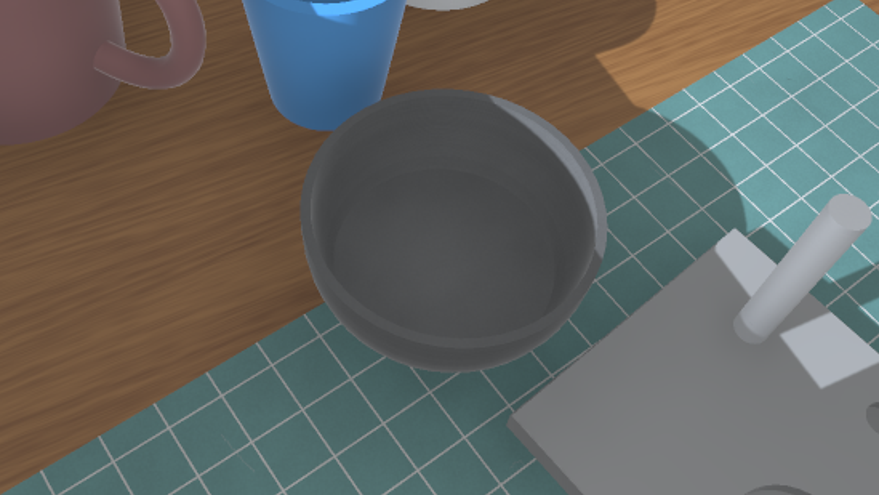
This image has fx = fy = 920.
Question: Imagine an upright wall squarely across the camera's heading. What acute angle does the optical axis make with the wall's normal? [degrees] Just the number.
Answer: 59

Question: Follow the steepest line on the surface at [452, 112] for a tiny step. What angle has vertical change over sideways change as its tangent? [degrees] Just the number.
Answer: 87

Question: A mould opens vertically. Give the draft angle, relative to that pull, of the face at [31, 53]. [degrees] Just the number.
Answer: 3

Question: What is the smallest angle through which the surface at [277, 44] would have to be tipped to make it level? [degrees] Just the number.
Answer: 83

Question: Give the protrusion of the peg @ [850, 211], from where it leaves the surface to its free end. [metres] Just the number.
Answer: 0.063

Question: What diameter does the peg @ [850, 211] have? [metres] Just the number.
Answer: 0.011

